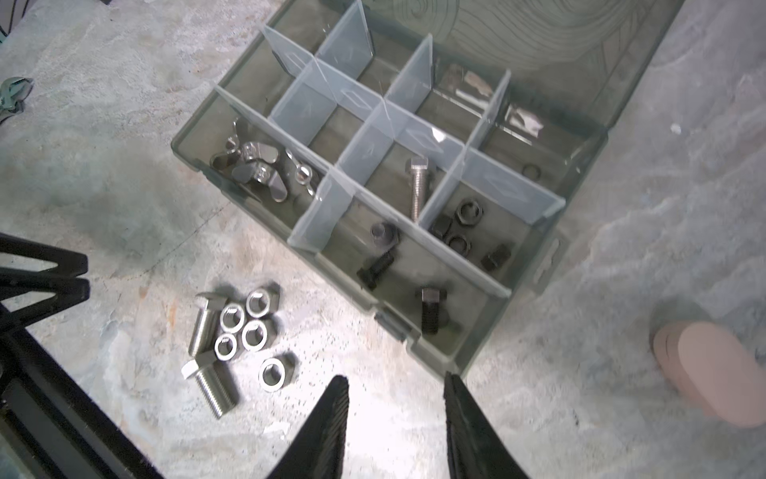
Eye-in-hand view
To drag the silver screw near (198, 368) toward the centre of the photo, which way should it be pulled, left or right?
Right.

To shift the view from the black screw near (368, 275) toward the silver screw near (198, 368), should the camera pan right or left?
Left.

Were the silver nut near (232, 315) dragged directly away from the gripper, would it drift left or right in this view?
Left.

Scanning this photo from top to bottom, which do you reach first, the black nut near (469, 212) or the silver nut near (232, 315)?
The black nut.

If the photo were cut along a vertical line running between the black nut near (469, 212) and the silver nut near (232, 315), which piece would hold the silver nut near (232, 315), the right or left one?
Left.

